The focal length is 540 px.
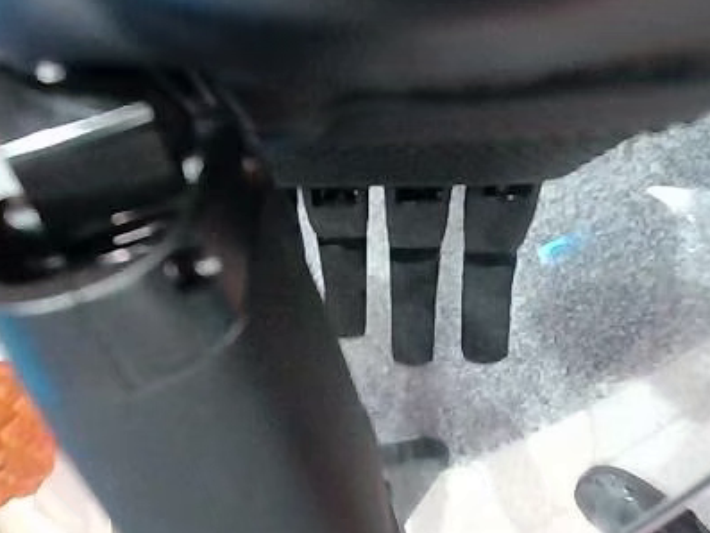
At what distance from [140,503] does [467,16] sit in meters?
0.064

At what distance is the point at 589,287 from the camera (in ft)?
1.833

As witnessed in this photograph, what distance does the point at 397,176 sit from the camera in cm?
7.7

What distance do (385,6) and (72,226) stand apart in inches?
1.43

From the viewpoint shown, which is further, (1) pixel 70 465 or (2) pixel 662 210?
(2) pixel 662 210

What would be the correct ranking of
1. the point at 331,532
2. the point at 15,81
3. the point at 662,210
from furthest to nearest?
the point at 662,210 > the point at 331,532 > the point at 15,81

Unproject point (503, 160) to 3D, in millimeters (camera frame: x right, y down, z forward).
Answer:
(19, -14, 73)

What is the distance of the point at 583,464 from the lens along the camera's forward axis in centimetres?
58.3

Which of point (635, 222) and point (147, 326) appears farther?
point (635, 222)

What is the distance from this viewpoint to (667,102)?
5.6 cm

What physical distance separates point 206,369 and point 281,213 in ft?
0.069

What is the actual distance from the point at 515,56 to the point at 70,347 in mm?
50

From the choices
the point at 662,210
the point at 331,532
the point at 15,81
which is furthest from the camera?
the point at 662,210

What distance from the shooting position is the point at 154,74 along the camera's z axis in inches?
2.08

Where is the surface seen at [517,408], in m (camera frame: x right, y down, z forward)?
(0.186, 0.162, 0.597)

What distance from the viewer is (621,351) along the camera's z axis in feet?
1.823

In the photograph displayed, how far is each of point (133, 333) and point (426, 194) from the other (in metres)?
0.077

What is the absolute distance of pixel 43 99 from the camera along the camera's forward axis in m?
0.052

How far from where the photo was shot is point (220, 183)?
5.7 cm

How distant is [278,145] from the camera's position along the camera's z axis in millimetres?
65

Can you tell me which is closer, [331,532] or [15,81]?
[15,81]

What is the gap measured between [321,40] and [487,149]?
2.8 centimetres

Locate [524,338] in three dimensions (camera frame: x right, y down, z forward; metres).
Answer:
(0.187, 0.080, 0.586)
